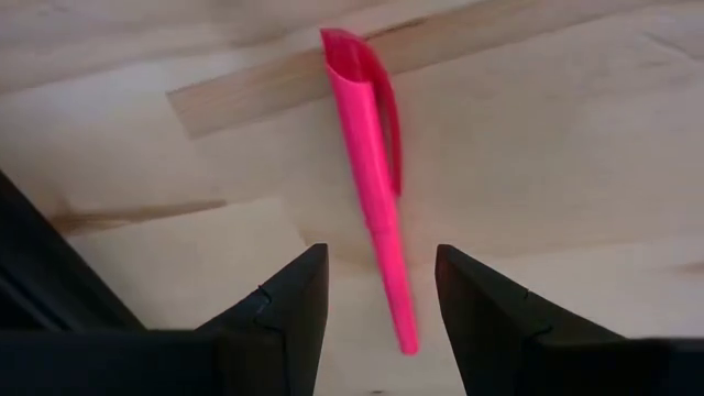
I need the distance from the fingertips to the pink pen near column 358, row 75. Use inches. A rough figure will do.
2
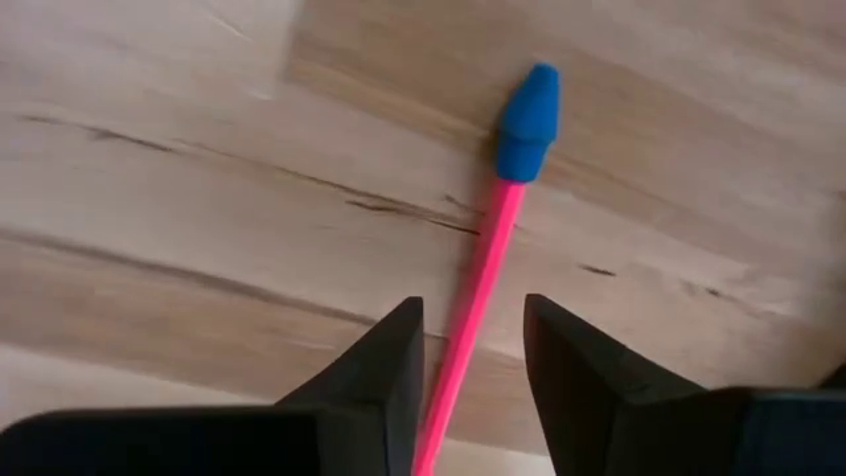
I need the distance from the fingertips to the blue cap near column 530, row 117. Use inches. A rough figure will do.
2
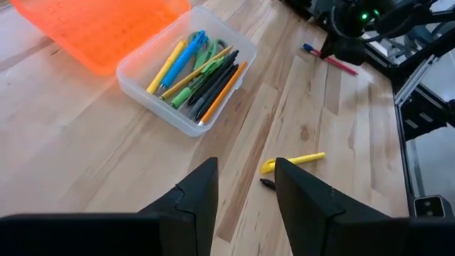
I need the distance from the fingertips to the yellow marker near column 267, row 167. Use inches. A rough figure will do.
9
